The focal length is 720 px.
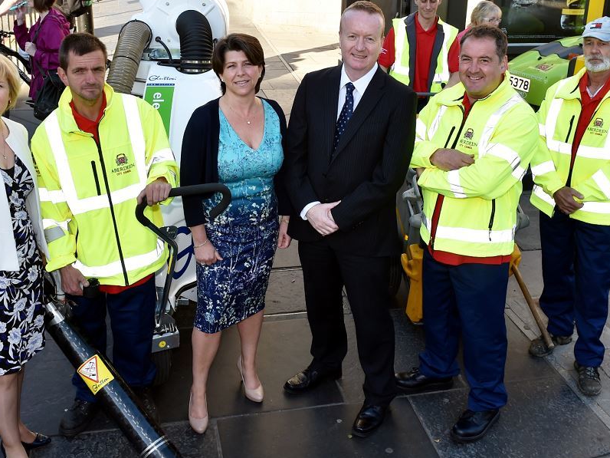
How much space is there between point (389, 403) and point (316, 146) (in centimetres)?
141

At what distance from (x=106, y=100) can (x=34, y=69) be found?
13.6 feet

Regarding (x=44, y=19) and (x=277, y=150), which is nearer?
(x=277, y=150)

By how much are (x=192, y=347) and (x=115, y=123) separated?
52.8 inches

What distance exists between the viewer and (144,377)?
3774 millimetres

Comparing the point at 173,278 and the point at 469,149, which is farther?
the point at 173,278

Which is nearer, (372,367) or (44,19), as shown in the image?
(372,367)

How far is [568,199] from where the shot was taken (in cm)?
387

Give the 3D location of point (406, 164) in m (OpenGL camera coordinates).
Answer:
(0.48, 0.30, -3.42)

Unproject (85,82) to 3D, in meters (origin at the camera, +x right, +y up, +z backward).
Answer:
(-0.96, 0.64, -3.12)

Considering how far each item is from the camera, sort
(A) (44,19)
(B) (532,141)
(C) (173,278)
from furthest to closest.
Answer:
1. (A) (44,19)
2. (C) (173,278)
3. (B) (532,141)

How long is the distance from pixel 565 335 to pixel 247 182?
2.33 m

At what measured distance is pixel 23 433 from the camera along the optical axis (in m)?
3.46

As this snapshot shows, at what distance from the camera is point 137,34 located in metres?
4.92

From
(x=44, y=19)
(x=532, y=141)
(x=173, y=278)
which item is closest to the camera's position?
(x=532, y=141)

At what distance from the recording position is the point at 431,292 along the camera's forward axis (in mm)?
3851

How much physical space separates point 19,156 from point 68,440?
1.46 m

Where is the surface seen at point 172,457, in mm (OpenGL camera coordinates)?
(-548, -939, -3012)

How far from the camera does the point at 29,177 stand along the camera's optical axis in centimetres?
314

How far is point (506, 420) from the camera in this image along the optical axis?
12.7 ft

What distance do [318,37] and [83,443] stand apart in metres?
11.7

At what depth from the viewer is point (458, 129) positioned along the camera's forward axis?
140 inches

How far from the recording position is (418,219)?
427cm
